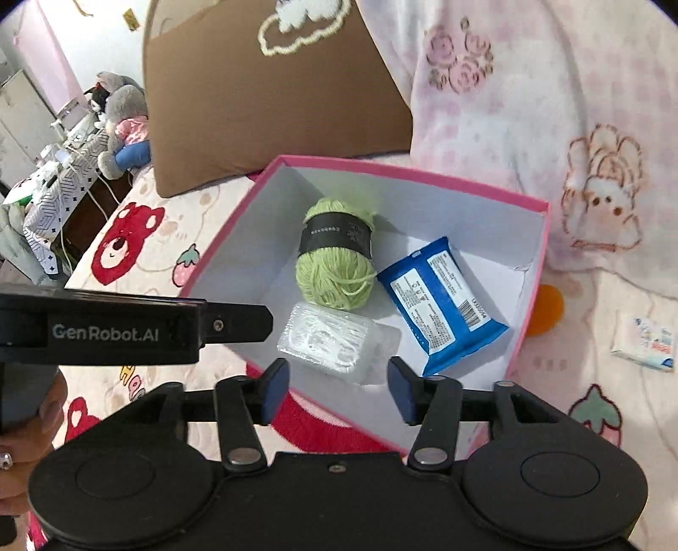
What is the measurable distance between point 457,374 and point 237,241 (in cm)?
26.0

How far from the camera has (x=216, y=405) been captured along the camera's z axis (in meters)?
0.078

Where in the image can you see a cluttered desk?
[51, 187]

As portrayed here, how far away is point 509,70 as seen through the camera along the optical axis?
193mm

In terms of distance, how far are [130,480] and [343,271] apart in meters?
0.255

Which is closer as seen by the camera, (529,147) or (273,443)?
(529,147)

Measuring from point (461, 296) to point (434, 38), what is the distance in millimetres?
246

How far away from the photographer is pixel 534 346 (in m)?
0.252

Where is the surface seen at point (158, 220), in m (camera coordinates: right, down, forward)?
(-0.373, -0.152, 0.573)

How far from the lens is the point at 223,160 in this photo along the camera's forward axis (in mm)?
492

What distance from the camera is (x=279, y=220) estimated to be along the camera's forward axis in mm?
366

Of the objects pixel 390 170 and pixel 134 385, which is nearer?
pixel 390 170

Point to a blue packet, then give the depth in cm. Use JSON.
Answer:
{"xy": [441, 297], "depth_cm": 28.3}

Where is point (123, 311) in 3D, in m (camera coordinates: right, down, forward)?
(-0.064, 0.005, 0.078)

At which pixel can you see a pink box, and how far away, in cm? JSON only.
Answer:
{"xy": [220, 259], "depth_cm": 31.5}

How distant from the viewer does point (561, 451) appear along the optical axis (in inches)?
1.83

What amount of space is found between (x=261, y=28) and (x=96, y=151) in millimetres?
1012

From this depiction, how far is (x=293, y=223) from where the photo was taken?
390 mm

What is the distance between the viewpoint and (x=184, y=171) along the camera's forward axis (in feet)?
1.754

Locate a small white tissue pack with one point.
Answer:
(646, 343)

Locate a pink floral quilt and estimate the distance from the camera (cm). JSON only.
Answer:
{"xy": [530, 106], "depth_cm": 20.1}

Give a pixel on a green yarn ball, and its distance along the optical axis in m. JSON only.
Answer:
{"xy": [337, 254], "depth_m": 0.289}

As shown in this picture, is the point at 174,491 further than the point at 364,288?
No
